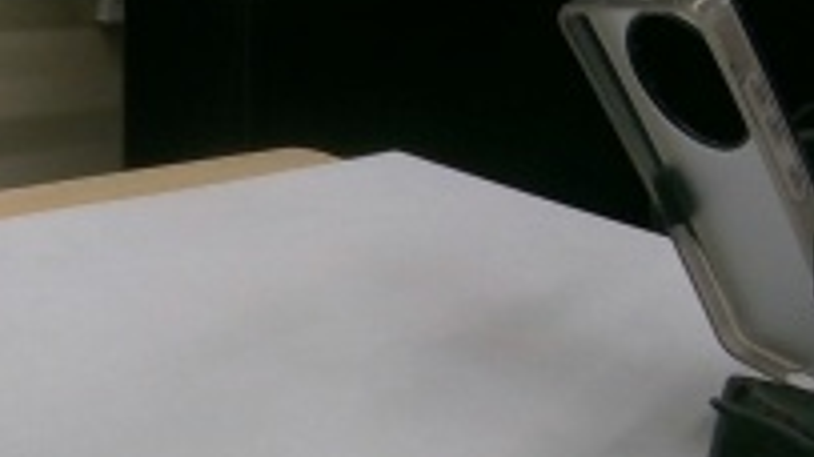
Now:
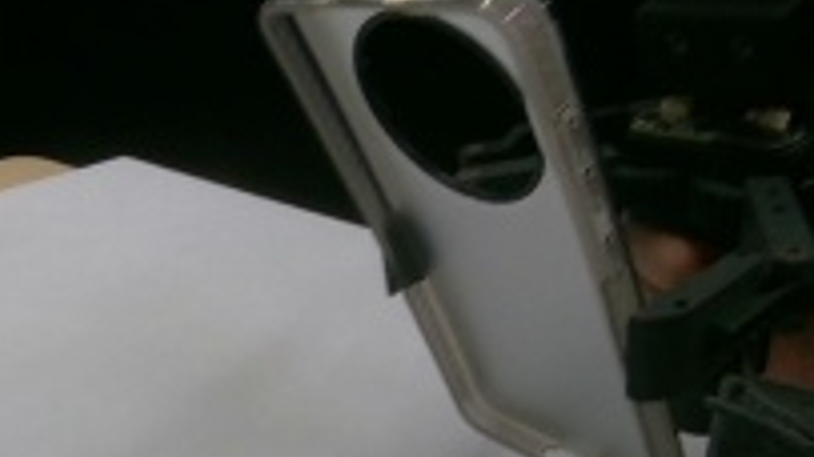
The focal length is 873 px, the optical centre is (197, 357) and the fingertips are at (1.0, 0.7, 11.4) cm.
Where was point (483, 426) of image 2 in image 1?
[737, 354]
